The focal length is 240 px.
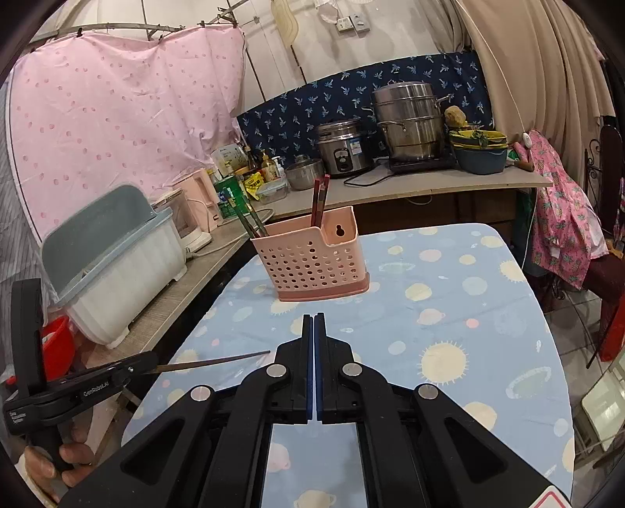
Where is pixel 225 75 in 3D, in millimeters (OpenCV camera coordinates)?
(-511, -1089, 1024)

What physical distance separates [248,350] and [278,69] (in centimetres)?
149.9

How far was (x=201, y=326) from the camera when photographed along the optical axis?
0.49 metres

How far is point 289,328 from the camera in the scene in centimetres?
41.4

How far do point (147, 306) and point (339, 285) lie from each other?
0.50 meters

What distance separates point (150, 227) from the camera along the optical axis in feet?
1.59

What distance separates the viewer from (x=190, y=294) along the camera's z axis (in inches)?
20.17

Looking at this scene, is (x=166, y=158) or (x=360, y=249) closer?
(x=360, y=249)

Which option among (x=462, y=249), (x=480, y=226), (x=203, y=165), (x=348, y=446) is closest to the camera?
(x=348, y=446)

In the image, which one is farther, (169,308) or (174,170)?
(174,170)

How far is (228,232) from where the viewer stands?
2.667ft

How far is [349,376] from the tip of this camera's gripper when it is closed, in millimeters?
57

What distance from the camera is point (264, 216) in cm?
83.0

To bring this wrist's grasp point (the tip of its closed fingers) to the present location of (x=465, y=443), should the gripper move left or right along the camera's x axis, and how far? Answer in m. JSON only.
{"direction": "right", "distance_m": 0.042}

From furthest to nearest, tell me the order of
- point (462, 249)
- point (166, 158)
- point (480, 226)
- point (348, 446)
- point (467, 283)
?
point (166, 158) > point (480, 226) > point (462, 249) > point (467, 283) > point (348, 446)

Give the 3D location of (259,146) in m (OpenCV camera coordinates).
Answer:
(-0.337, -0.721, 1.354)

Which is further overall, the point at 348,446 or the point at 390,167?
the point at 390,167

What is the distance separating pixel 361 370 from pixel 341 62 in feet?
4.89

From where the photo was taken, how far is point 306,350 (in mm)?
93

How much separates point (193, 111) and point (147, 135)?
0.37 m

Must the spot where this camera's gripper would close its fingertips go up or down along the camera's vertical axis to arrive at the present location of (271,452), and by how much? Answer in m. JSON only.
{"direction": "down", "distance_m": 0.196}

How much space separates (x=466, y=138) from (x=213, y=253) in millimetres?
918

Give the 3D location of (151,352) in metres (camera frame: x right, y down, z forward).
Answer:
(-0.162, 0.089, 0.190)

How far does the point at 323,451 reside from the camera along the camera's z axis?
0.709 ft

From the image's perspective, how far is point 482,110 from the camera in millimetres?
771

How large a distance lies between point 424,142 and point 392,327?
775 millimetres

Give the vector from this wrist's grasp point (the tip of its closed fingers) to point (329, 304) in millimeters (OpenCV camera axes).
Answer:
(28, 40, 305)
